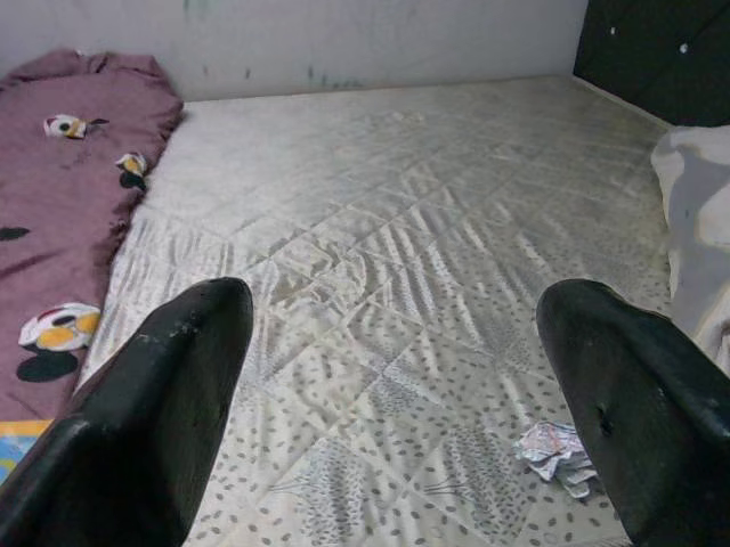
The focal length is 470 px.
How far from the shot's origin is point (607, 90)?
1.316 metres

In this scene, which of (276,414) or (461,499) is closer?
(461,499)

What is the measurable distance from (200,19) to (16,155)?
59.6 cm

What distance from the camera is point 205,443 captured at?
78 mm

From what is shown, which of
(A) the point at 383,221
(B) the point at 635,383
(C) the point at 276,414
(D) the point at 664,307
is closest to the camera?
(B) the point at 635,383

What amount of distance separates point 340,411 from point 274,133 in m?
0.834

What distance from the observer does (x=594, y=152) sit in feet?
3.325

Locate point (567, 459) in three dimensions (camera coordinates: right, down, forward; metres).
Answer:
(0.180, 0.165, 0.416)

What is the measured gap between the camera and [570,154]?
100.6cm

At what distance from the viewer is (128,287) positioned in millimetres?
675

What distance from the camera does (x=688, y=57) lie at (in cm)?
105.0

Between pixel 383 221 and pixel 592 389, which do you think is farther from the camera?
pixel 383 221

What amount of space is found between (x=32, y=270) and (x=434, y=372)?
59.1cm

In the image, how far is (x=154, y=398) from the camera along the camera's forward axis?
0.198 ft

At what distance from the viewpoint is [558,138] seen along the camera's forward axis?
42.61 inches

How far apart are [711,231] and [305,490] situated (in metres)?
0.566

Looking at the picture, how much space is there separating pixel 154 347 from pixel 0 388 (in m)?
0.583

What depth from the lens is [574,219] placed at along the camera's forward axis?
2.617 feet

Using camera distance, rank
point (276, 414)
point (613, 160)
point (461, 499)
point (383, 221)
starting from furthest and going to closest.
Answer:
point (613, 160) > point (383, 221) > point (276, 414) > point (461, 499)

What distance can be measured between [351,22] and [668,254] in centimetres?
106.2

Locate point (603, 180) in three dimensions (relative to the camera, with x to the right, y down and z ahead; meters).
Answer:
(0.466, -0.191, 0.907)

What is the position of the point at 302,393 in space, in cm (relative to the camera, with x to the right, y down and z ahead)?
(-7.2, 13.0, 51.4)
